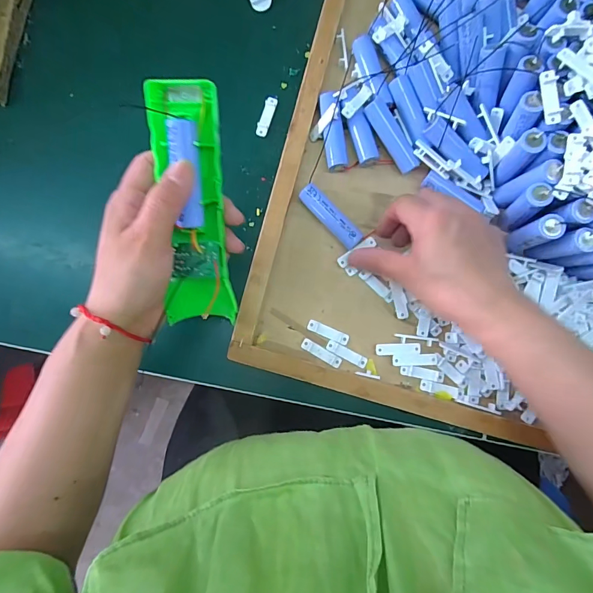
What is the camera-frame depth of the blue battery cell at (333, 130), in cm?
34.5
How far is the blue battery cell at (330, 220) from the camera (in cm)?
33.6
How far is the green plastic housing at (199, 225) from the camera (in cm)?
26.3
